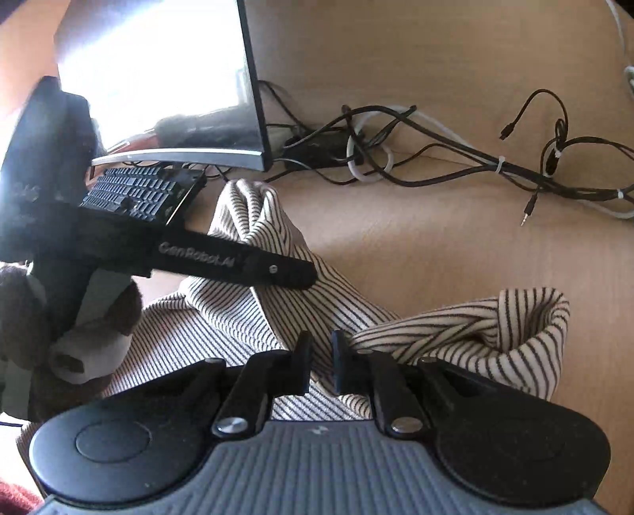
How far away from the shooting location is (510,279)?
202 millimetres

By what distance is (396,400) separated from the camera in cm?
6.5

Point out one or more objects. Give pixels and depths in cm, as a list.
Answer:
- monitor (159, 79): 22.9 cm
- black keyboard (139, 190): 37.3 cm

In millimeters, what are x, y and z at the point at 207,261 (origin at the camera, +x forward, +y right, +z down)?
(114, -47, -3)

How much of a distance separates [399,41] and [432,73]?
5.2 cm

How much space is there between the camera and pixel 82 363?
10.7 cm

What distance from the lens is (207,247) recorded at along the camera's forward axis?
11.2cm

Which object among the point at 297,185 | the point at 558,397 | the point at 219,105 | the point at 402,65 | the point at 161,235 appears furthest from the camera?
the point at 297,185

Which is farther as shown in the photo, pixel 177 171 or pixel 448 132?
pixel 177 171

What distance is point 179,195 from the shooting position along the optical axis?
1.107 ft

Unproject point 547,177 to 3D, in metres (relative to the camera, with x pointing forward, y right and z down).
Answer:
(0.242, 0.243, -0.099)

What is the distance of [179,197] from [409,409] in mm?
363

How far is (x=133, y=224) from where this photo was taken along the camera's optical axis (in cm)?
9.0

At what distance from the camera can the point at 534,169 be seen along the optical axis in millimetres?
250

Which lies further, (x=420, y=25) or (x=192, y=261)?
(x=420, y=25)

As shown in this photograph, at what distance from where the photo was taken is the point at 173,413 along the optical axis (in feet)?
0.182

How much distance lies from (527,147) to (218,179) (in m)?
0.416

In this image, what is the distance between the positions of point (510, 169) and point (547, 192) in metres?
0.057
